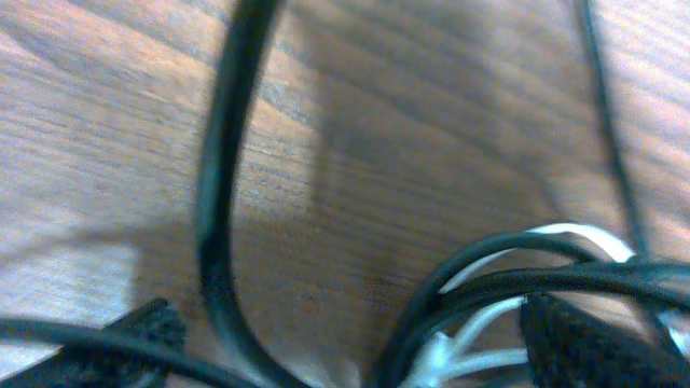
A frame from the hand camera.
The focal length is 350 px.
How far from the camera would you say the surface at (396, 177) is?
0.117m

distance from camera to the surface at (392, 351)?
0.111m

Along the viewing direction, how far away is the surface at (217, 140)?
0.109m

